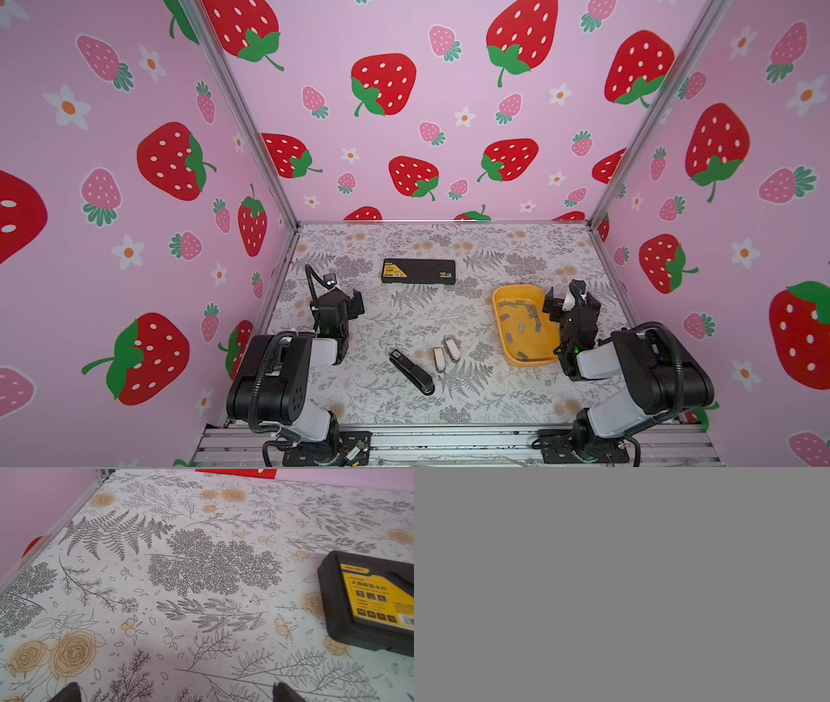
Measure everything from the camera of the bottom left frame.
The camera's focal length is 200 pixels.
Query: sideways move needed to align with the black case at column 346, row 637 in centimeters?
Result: 14.4 to the right
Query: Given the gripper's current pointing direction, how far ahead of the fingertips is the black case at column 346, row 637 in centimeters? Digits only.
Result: 6.5
